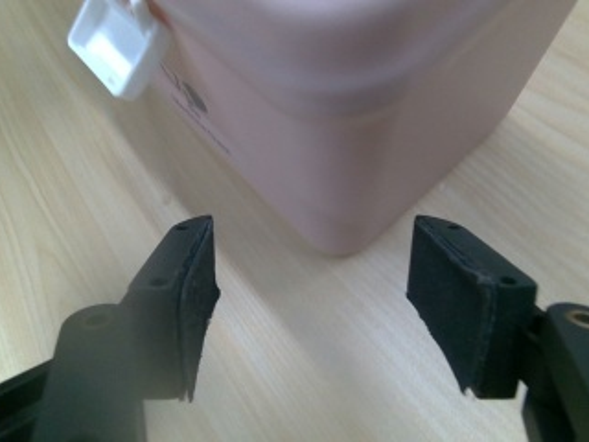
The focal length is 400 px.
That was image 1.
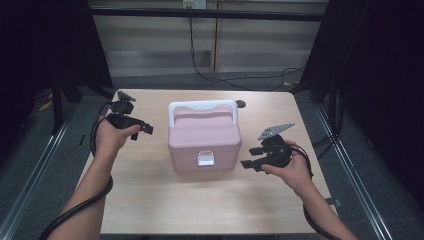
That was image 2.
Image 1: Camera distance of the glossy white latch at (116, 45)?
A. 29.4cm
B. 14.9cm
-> B
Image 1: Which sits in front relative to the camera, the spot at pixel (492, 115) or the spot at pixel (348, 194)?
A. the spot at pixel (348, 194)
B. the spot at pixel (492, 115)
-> A
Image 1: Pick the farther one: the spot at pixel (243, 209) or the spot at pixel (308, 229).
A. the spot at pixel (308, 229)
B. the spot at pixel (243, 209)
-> B
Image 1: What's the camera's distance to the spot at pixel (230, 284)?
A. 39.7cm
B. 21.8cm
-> B
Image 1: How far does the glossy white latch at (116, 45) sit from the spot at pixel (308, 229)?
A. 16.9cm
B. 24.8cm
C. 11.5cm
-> C
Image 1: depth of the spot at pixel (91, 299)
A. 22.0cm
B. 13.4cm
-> A
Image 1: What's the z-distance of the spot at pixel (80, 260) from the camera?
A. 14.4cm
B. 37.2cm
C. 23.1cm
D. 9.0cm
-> C
